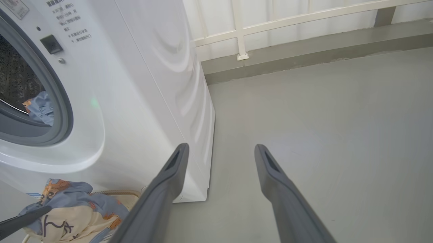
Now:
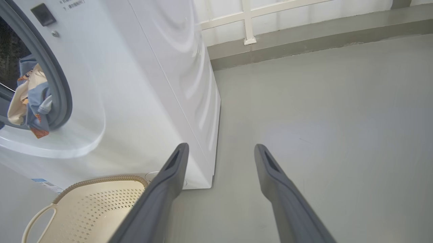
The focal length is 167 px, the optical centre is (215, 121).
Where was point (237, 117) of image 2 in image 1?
[231, 130]
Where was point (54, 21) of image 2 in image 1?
[61, 50]
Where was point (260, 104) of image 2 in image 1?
[253, 117]
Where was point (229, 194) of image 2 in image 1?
[223, 206]
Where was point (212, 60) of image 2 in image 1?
[206, 74]
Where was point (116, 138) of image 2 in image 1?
[115, 154]
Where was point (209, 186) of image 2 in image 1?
[204, 199]
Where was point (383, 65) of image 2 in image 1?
[368, 79]
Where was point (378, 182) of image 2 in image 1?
[364, 192]
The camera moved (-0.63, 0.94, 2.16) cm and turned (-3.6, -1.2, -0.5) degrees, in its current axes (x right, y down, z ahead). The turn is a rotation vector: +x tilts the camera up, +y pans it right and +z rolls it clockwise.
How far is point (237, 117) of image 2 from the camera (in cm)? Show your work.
Match in image 1: (231, 130)
Lens distortion: small
Corrected for the turn = (231, 130) rotated by (3.6, 1.2, 0.5) degrees = (234, 120)
Shift in x = 234 - 237 = -3 px, too small to triangulate
Depth by eye: about 58.1 cm
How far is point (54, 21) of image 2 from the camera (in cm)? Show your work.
Match in image 1: (61, 50)
Lens distortion: too large to triangulate
Depth by eye: about 18.0 cm
